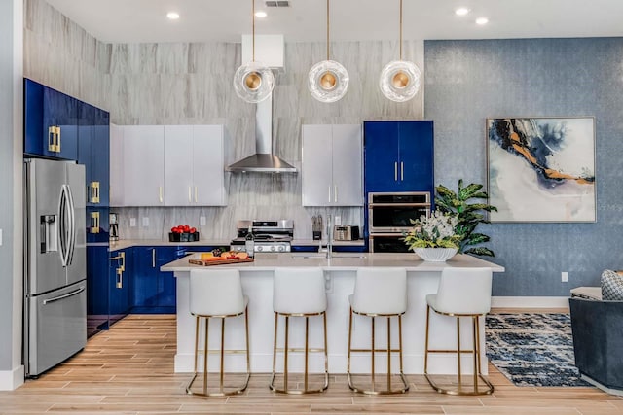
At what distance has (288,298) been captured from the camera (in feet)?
11.5

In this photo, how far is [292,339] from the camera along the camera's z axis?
3.92 m

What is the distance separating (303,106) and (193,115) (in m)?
1.42

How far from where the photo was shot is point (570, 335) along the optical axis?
16.1 ft

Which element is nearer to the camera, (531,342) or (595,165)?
(531,342)

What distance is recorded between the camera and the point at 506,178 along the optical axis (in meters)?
6.18

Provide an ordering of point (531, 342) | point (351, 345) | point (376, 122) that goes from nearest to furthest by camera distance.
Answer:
point (351, 345) → point (531, 342) → point (376, 122)

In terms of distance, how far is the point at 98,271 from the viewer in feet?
15.9

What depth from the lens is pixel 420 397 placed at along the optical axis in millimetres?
3441

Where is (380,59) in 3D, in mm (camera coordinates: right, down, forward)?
(867, -1869, 6332)

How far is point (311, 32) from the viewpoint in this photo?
598cm

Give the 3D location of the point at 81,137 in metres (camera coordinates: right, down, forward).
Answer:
(-2.08, -0.63, 4.52)

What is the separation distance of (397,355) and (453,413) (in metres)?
0.77

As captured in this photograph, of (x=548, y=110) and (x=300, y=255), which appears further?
(x=548, y=110)

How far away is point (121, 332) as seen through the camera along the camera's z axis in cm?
513

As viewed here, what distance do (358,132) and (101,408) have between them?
4.09 meters

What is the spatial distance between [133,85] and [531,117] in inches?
198

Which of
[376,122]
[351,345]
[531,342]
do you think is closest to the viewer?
[351,345]

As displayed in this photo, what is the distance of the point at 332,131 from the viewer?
610 centimetres

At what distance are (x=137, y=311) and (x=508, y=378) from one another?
4112mm

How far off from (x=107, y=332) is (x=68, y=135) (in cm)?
209

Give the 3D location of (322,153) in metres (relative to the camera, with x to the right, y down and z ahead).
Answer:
(0.14, -0.66, 6.10)
